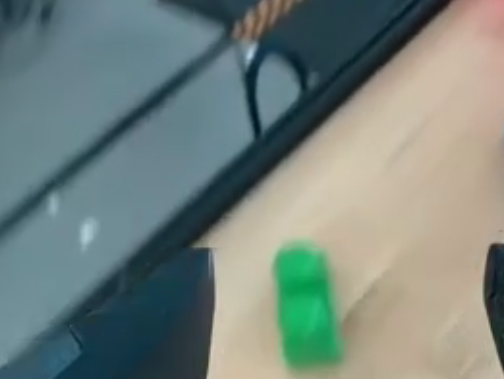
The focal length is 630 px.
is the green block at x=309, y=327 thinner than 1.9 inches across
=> yes
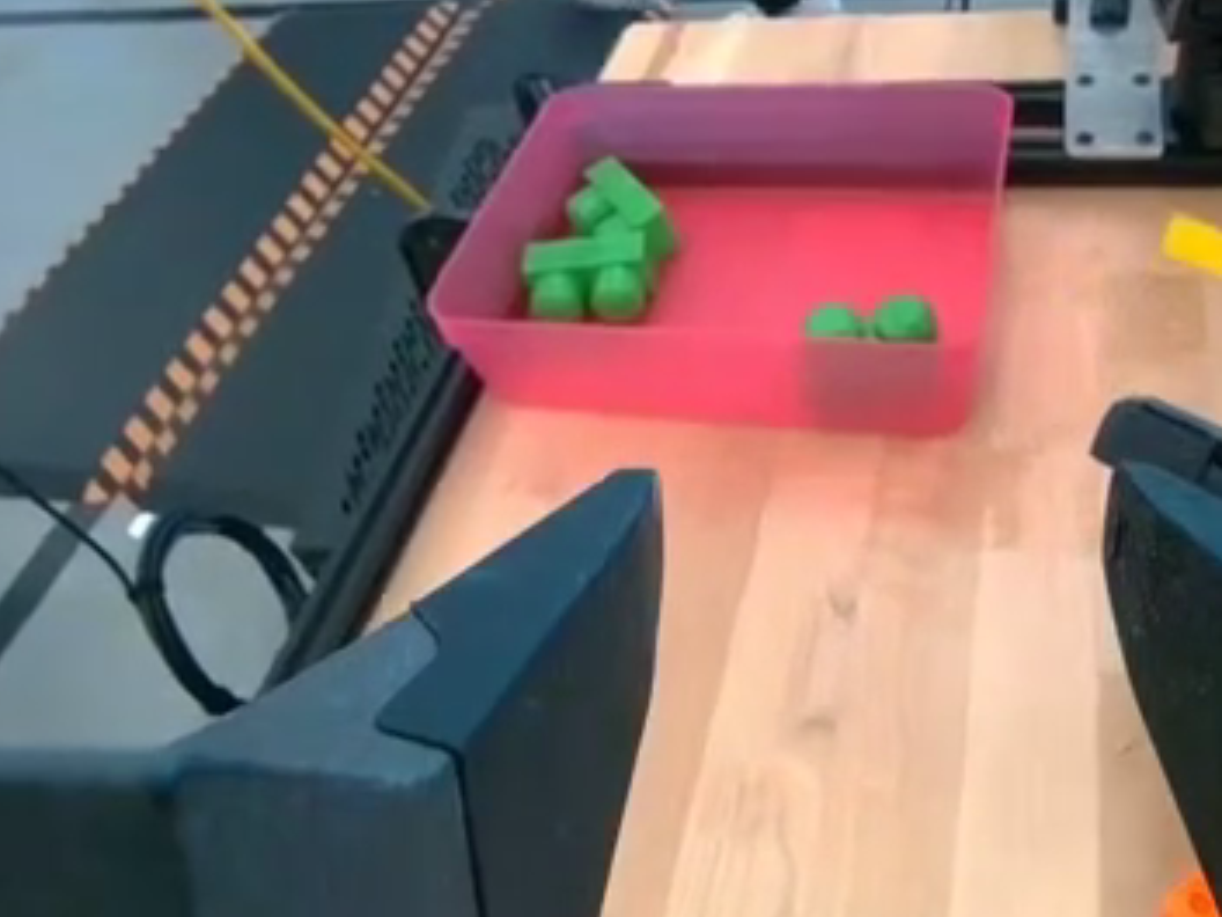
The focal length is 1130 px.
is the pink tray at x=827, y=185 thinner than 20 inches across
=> yes
